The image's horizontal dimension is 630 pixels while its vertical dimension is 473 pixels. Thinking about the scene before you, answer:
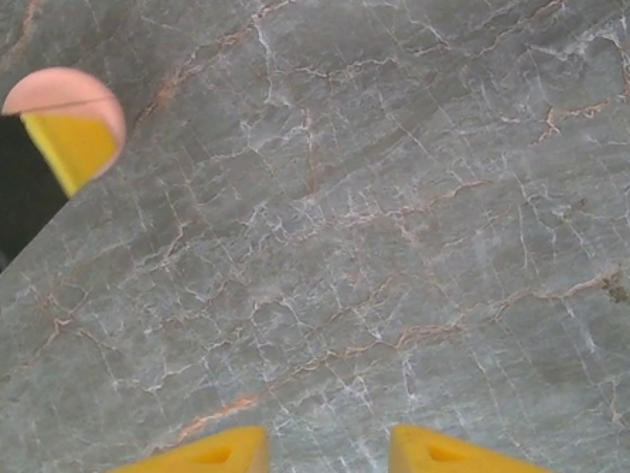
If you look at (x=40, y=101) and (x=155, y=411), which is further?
(x=155, y=411)

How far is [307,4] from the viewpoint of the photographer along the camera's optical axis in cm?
26.5

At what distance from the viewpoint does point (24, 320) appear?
342mm

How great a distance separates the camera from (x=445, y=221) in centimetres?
24.2

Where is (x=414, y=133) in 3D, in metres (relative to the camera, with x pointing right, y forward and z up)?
(0.044, 0.247, 0.046)

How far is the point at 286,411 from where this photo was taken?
27.3 cm

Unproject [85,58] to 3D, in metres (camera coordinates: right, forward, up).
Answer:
(-0.131, 0.319, 0.102)

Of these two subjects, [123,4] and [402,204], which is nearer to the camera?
[402,204]

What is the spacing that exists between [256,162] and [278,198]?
0.02 metres

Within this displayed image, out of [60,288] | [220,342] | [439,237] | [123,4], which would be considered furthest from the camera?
[60,288]

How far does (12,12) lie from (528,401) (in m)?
0.36

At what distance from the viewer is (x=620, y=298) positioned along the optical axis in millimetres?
216

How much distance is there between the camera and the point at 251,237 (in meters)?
0.28

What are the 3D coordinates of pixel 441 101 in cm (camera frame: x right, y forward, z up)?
(5.5, 24.2, 5.9)

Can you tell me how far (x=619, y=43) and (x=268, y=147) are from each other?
6.24 inches

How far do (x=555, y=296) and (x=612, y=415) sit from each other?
5.2cm

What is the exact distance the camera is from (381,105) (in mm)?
252

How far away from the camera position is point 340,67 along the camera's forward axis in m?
0.26

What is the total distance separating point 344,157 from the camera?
259 millimetres

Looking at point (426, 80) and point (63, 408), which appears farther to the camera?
point (63, 408)

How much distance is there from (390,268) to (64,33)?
9.28 inches

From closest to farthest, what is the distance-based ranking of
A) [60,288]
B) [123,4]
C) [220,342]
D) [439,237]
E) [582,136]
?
[582,136] < [439,237] < [220,342] < [123,4] < [60,288]

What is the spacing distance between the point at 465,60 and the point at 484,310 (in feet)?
0.35
